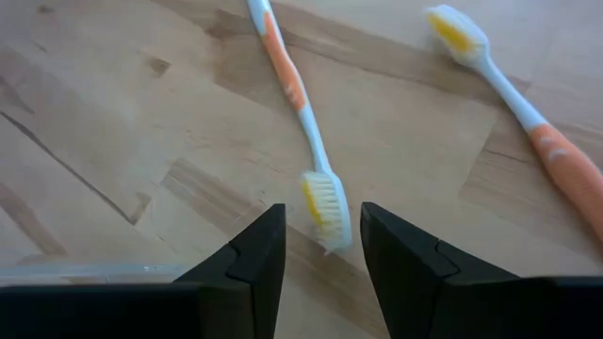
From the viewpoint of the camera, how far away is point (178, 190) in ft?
0.534

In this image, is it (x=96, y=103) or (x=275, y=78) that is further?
(x=96, y=103)

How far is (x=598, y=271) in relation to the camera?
0.106 metres

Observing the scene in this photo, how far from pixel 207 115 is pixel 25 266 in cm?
13.9

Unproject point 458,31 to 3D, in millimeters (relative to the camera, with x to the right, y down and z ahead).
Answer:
(65, -56, 125)

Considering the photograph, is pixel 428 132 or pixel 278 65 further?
pixel 278 65

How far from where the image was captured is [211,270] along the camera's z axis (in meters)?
0.061

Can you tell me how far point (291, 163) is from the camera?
0.149 metres

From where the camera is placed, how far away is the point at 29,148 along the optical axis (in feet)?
0.674

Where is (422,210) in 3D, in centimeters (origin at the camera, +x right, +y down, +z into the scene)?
(5.1, 1.8, 12.7)

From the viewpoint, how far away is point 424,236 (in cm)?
7.8

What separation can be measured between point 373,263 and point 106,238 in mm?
148

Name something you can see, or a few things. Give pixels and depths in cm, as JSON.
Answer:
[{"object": "orange-and-white toothbrush", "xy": [309, 124], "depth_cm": 14.8}]

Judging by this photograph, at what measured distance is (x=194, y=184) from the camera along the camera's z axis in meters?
0.161

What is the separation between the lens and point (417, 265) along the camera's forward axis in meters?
0.067

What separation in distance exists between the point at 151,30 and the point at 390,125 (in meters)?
0.169

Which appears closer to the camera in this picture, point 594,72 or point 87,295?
point 87,295

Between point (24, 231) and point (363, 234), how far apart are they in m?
0.207
